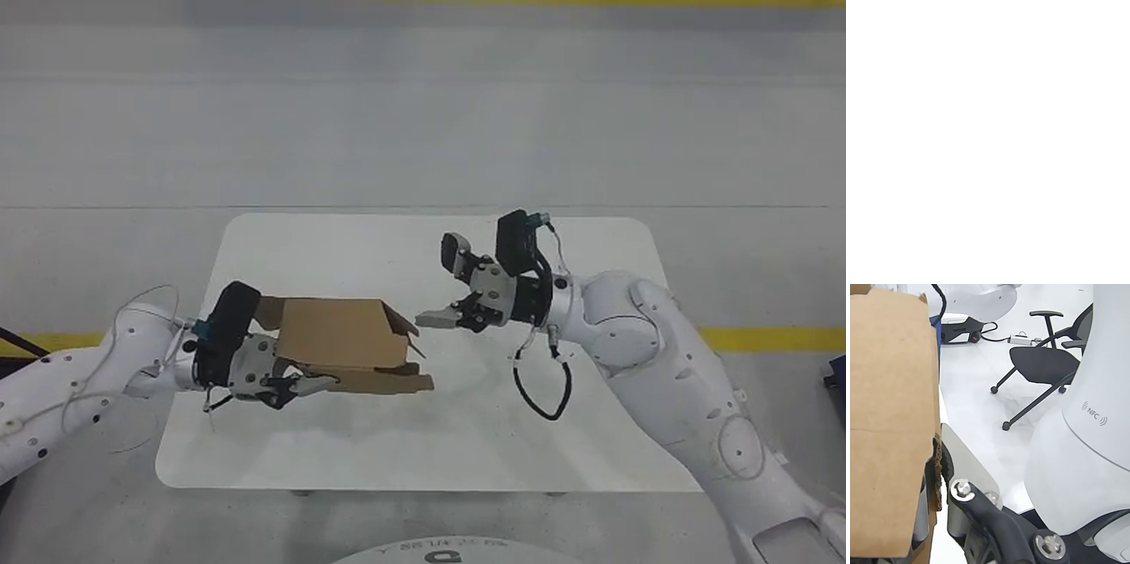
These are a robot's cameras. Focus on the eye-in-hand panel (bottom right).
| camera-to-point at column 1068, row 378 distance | 147 cm. |
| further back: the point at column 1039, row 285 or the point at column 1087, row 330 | The point at column 1039, row 285. |
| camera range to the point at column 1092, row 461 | 33 cm. |
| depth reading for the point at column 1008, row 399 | 194 cm. |
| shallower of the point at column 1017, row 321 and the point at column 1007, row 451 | The point at column 1007, row 451. |
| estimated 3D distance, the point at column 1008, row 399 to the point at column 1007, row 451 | 57 cm. |
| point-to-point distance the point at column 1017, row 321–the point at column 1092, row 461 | 348 cm. |
